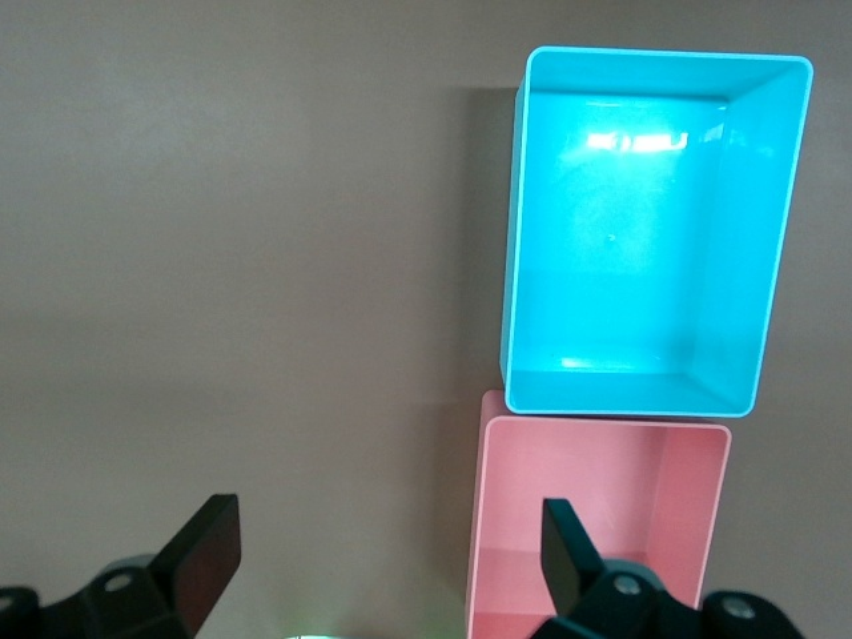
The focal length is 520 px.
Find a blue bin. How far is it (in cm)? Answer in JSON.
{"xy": [655, 159], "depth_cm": 53.2}
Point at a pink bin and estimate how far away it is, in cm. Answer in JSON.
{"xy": [640, 482], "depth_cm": 61.1}
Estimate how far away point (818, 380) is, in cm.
58.6
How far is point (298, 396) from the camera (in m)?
0.58
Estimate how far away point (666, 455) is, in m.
0.60
